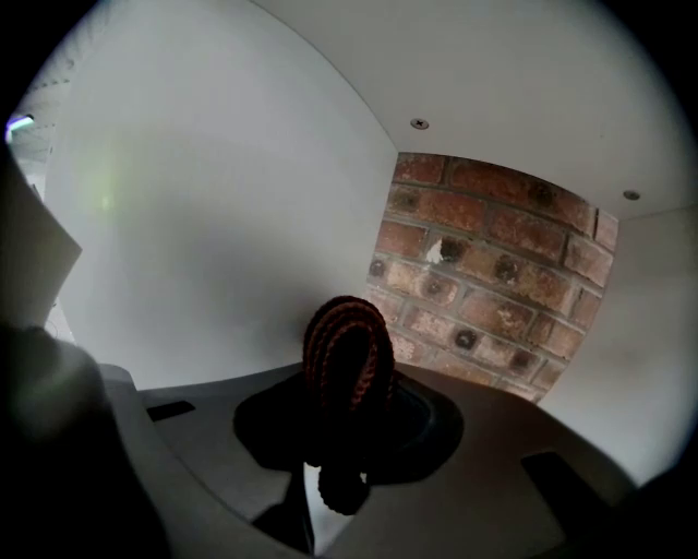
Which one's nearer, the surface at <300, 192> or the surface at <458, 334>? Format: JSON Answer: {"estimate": "surface at <300, 192>"}
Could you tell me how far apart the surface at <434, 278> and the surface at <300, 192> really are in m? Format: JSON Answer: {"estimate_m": 0.219}
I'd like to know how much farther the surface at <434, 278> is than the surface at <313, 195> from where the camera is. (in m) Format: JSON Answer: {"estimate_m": 0.140}
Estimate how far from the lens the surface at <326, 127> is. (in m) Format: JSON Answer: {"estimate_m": 0.076}
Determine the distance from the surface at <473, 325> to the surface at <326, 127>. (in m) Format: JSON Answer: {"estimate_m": 0.282}
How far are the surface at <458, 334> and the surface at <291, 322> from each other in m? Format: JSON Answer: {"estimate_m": 0.238}
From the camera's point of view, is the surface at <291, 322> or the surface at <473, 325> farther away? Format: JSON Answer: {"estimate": "surface at <473, 325>"}
